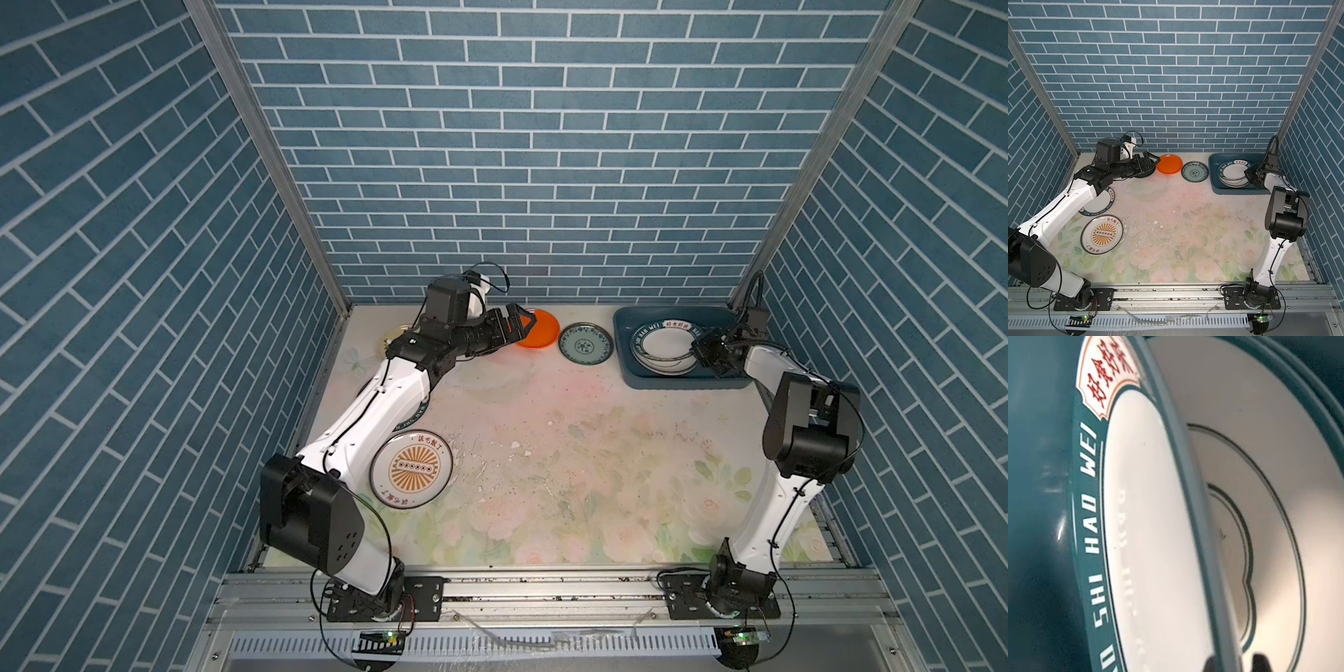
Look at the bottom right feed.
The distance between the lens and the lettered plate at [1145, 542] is eighteen centimetres.
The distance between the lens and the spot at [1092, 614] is twenty-three centimetres.
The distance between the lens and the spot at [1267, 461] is thirteen centimetres.
